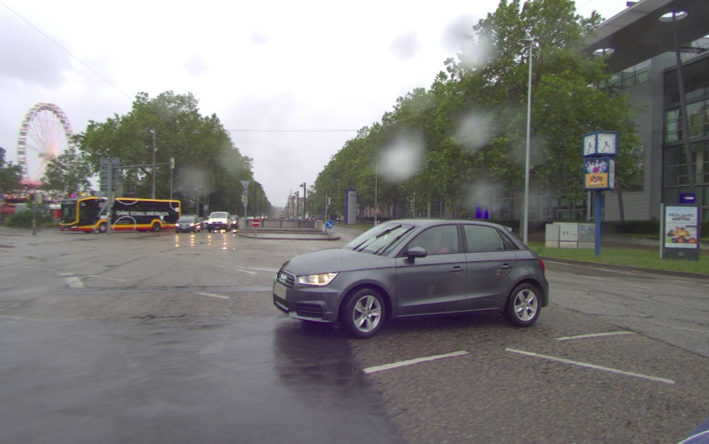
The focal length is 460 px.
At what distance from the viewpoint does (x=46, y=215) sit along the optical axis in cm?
4857

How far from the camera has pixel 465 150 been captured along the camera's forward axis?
103ft

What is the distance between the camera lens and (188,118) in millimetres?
58405

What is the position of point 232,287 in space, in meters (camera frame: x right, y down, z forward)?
(-2.24, 1.16, 8.38)

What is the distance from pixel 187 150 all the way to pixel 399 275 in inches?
2494

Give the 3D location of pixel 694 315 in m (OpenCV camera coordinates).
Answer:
(5.49, 1.46, 7.94)

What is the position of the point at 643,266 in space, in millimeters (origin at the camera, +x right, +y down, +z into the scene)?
(10514, 1569, 17728)

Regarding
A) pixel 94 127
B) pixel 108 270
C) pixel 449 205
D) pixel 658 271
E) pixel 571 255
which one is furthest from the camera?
pixel 94 127

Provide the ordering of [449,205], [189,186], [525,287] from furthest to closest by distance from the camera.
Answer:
[189,186] > [449,205] > [525,287]

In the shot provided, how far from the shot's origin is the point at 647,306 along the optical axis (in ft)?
28.3

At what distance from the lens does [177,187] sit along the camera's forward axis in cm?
6977

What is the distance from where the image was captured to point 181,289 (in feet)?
26.4

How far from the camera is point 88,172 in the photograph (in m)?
48.3

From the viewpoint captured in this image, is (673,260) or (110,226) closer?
(673,260)

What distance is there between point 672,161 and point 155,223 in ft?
173

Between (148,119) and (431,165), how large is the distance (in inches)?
1409

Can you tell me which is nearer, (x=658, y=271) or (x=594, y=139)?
(x=658, y=271)

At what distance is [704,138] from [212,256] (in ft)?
161

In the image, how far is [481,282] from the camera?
20.2 ft

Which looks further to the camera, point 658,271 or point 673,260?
point 673,260

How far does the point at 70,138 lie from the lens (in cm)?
5173

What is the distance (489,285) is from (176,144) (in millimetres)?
55924

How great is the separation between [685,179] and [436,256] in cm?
5151
